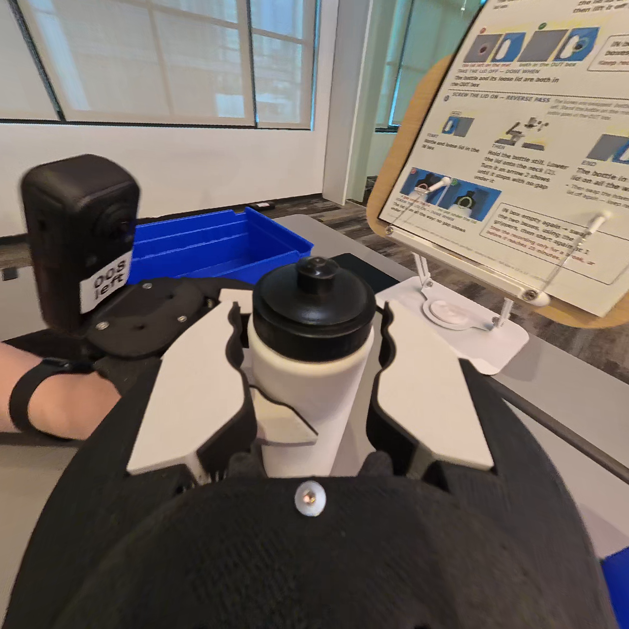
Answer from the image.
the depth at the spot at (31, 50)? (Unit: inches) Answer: 66.1 inches
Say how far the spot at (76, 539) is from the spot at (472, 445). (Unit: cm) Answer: 8.3 centimeters
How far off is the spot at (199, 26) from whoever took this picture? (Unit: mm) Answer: 2109 millimeters
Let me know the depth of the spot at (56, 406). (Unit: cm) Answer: 18.5 centimeters
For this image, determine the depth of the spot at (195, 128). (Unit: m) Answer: 2.379 meters
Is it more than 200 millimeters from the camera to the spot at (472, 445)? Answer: No
